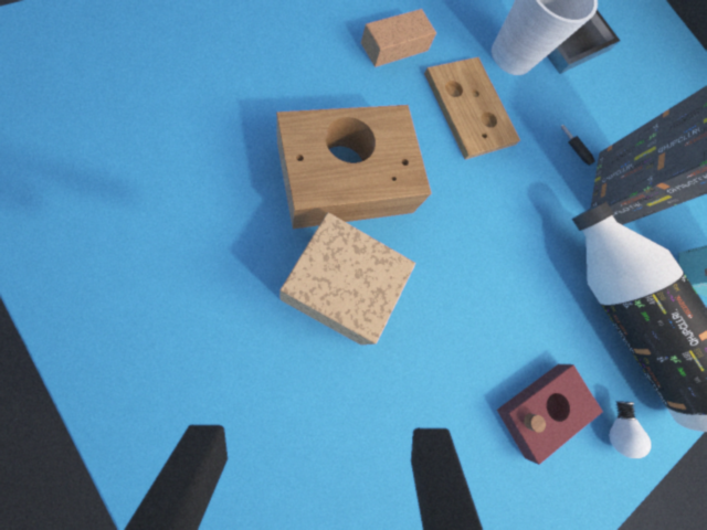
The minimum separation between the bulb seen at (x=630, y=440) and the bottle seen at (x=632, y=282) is 2.7 centimetres.
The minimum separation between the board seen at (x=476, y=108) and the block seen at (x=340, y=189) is 6.1 centimetres.
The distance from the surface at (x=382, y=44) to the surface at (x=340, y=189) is 17.0 centimetres.
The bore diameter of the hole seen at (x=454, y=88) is 1.9 centimetres.
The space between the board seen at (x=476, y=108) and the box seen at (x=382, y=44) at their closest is 2.3 centimetres.
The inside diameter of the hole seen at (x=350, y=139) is 4.2 centimetres.
